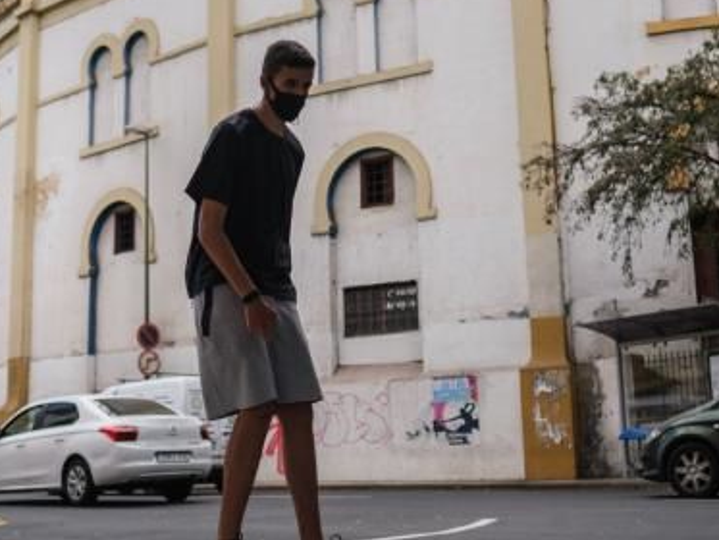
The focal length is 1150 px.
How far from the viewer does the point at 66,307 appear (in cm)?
2797

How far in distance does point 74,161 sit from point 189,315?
6721 mm

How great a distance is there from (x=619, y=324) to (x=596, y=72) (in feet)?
17.5

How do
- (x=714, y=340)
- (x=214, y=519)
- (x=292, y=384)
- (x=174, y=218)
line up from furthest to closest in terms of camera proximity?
(x=174, y=218)
(x=714, y=340)
(x=214, y=519)
(x=292, y=384)

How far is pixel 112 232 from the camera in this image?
90.1ft

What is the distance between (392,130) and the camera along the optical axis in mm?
22606

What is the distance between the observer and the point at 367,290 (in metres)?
22.8

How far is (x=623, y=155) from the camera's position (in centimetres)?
1694

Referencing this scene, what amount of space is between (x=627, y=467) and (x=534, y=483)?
152cm

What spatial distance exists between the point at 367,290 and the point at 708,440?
36.8ft

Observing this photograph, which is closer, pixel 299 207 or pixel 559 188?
pixel 559 188

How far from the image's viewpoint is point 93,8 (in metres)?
28.6

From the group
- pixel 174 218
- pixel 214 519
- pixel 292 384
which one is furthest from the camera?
pixel 174 218

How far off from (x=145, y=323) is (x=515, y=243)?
30.0 ft

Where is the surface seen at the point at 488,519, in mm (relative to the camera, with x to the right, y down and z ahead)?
(1083, 2081, 9692)

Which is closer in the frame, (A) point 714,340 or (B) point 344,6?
(A) point 714,340

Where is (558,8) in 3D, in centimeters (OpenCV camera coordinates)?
(367, -482, 2099)

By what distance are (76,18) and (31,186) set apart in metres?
4.37

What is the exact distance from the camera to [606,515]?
967 cm

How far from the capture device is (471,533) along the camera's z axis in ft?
26.6

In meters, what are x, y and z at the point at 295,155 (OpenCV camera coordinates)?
(-0.26, -0.47, 4.71)

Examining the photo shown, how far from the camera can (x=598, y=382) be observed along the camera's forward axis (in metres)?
19.5

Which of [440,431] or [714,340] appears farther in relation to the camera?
[440,431]
